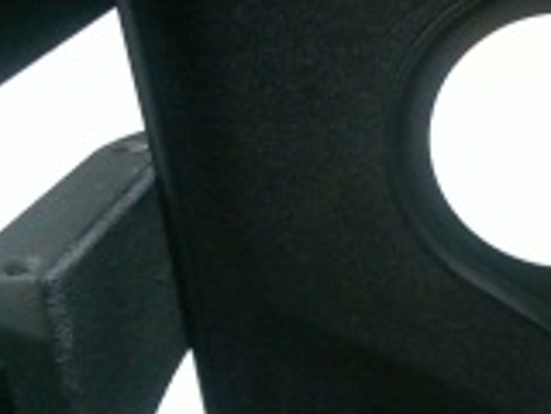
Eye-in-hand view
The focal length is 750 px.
Prompt: How far from the camera would you say the surface at (411, 143) is in inches?
Response: 3.1 in

Prompt: Camera distance of the surface at (125, 381) in inches?
Response: 3.4 in

Prompt: camera distance: the surface at (32, 129) less than the surface at (411, 181)? Answer yes or no.
Response: no

Prompt: The surface at (198, 250) is how far from the camera in inches?
Response: 3.6 in

